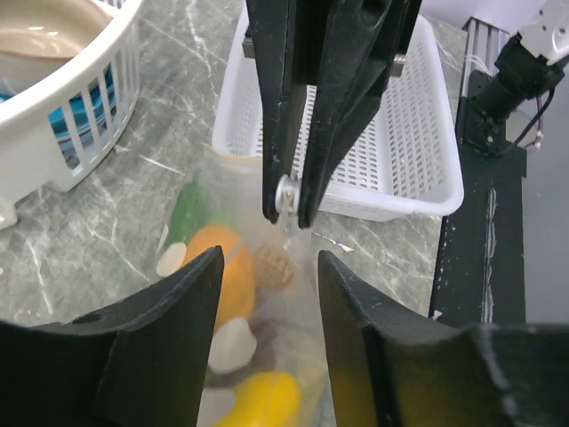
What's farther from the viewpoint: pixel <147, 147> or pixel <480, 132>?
Pixel <480, 132>
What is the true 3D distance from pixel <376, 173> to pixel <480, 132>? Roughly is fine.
22 centimetres
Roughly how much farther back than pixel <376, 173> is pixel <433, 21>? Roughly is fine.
24 centimetres
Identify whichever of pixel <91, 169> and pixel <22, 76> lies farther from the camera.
Pixel <91, 169>
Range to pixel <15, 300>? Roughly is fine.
32 centimetres
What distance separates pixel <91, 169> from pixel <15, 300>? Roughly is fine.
15 centimetres
